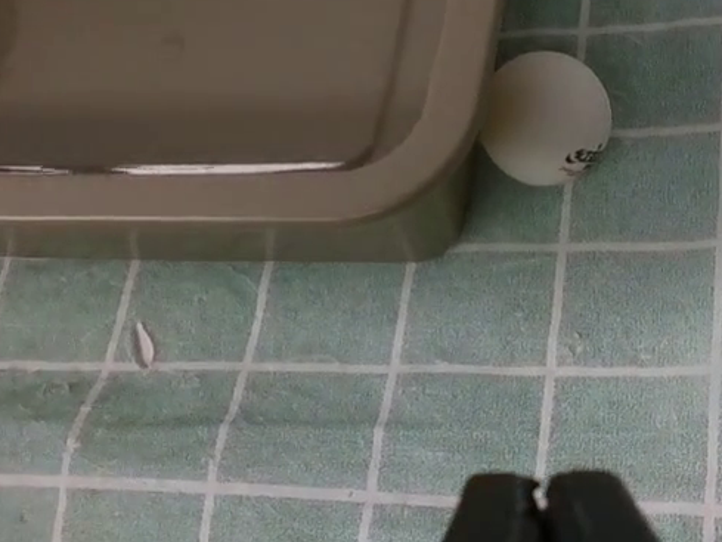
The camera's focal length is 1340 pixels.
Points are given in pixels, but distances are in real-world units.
Between point (414, 172) and point (374, 334), the distance is 4.0 inches.
Relative to the camera, point (87, 473) sits at a depth of 16.7 inches.
Judging by eye, point (0, 65) is 20.7 inches from the camera.
